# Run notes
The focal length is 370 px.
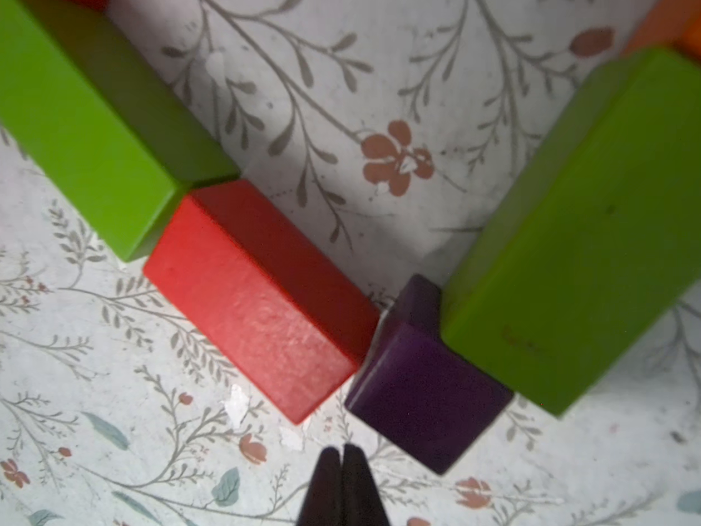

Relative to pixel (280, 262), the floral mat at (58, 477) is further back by 91 mm.
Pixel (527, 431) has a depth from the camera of 115 mm.
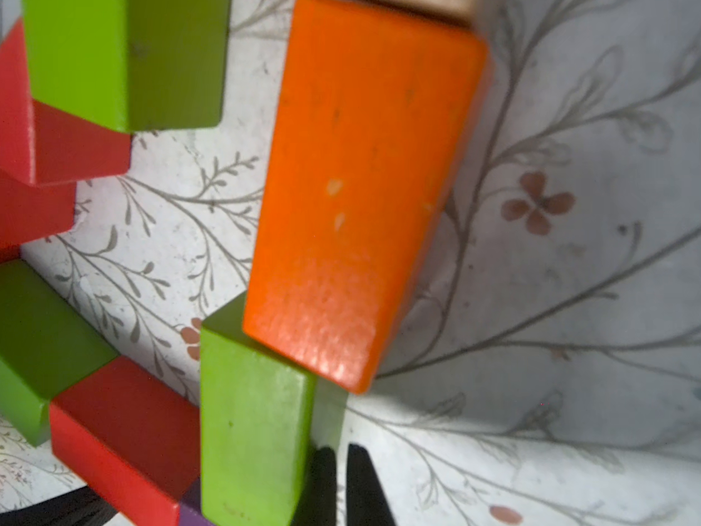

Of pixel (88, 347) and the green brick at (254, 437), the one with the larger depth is pixel (88, 347).
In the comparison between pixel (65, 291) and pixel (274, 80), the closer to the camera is pixel (274, 80).
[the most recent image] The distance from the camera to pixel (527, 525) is 102 mm.
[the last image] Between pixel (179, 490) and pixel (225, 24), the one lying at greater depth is pixel (179, 490).
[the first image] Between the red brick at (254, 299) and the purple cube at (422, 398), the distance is 46 mm.
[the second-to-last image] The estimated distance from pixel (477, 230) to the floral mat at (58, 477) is 228 mm.
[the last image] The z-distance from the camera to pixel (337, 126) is 59 mm.
